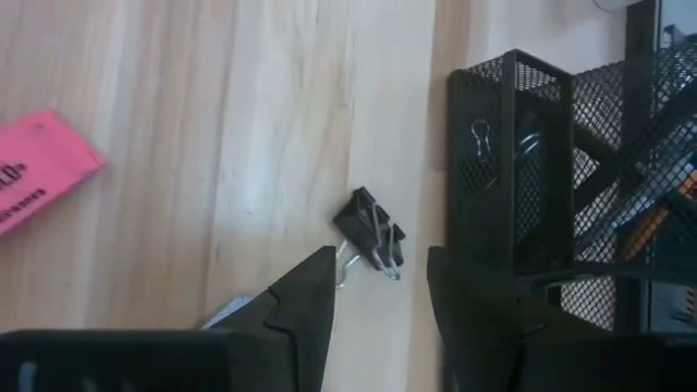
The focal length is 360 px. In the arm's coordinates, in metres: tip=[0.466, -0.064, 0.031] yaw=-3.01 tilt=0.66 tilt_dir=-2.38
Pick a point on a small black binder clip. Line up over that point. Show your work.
Small black binder clip: at (370, 231)
Where the gripper would land: (318, 242)
Offset right in the picture ≈ 0.017 m
Offset up in the picture ≈ 0.005 m
Picture right, in the arm's axes = (cos(yaw), sin(yaw)) = (cos(-3.01), sin(-3.01)) = (-0.991, -0.131)
Picture up, in the arm's axes = (-sin(yaw), cos(yaw)) = (0.131, -0.991)
Move = offset right × picture right + offset up × picture up = 0.017 × (-0.991, -0.131) + 0.005 × (0.131, -0.991) = (-0.016, -0.007) m
Goal = tip + move = (0.466, -0.064) + (-0.016, -0.007) = (0.450, -0.071) m
Length of the move = √((-0.016)² + (-0.007)²) = 0.017 m
Already lined up (within 0.02 m)? 0.017 < 0.02, so yes
